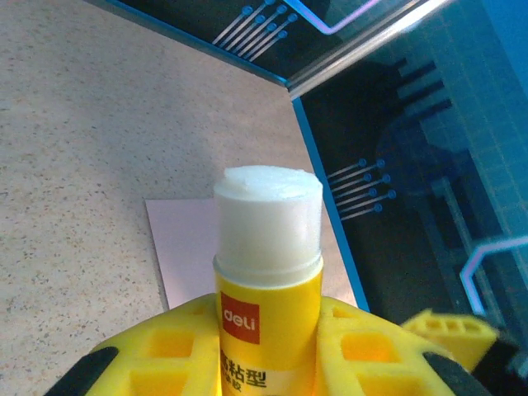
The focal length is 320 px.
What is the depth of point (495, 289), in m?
0.60
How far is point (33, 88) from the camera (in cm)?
32.5
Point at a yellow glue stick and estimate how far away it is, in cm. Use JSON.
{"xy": [268, 261], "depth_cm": 6.3}
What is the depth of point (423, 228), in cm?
67.5
